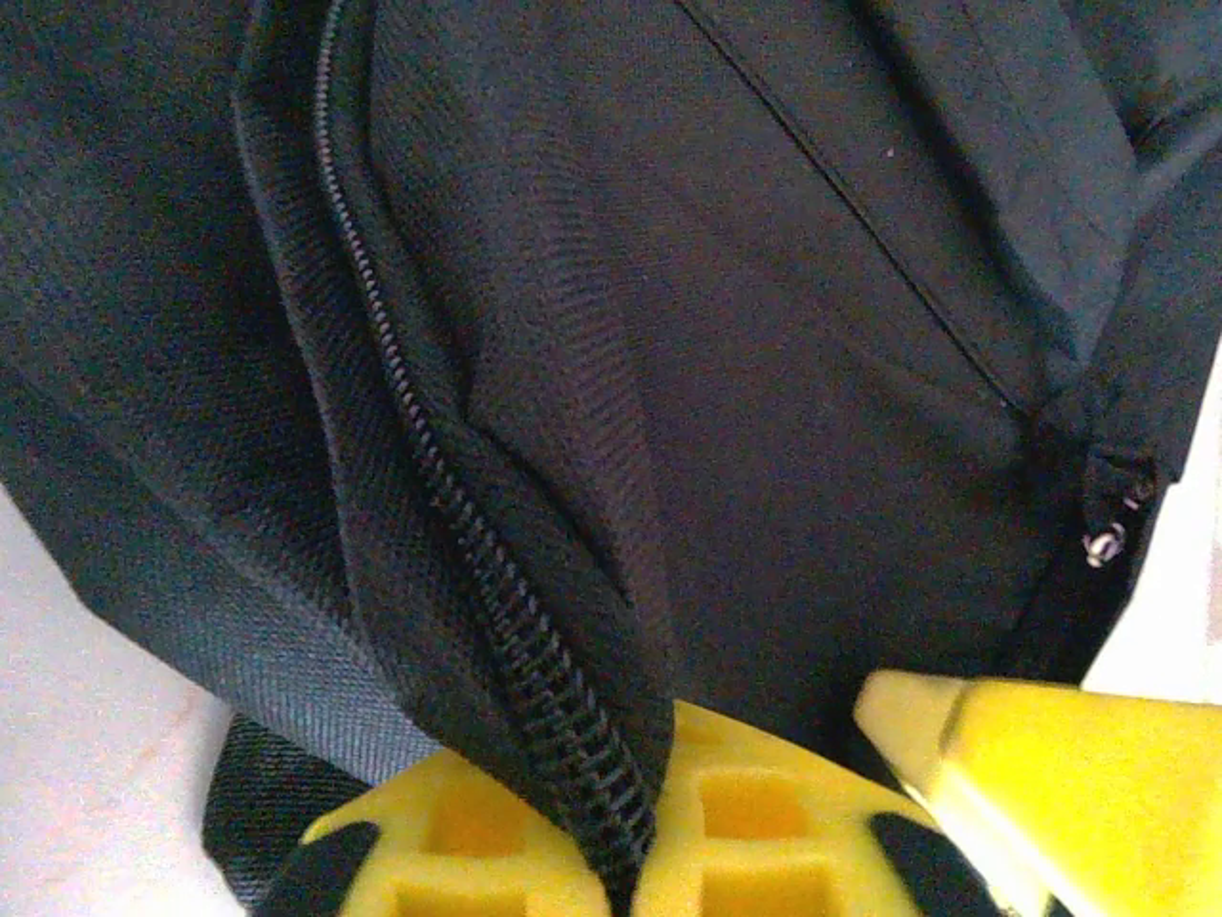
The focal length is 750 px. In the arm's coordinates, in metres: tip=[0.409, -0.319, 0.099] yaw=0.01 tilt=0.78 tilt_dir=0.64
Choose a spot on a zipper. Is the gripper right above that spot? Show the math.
Zipper: pixel (487, 574)
Going straight down, the gripper lands at: (402, 631)
Gap right in the image ≈ -0.020 m (measured parallel to the ground, though from here the point appears right of the landing spot)
Gap up in the image ≈ 0.023 m
Image right, in the arm's axes = (cos(yaw), sin(yaw)) = (cos(0.01), sin(0.01)) = (1.000, 0.010)
Image up, in the arm's axes = (-sin(yaw), cos(yaw)) = (-0.010, 1.000)
Move = gap right × image right + gap up × image up = -0.020 × (1.000, 0.010) + 0.023 × (-0.010, 1.000) = (-0.020, 0.023) m
New position = tip + move = (0.409, -0.319) + (-0.020, 0.023) = (0.389, -0.296) m
Length of the move = √((-0.020)² + 0.023²) = 0.030 m
Lined up (within 0.02 m)? 0.030 ≥ 0.02, so no
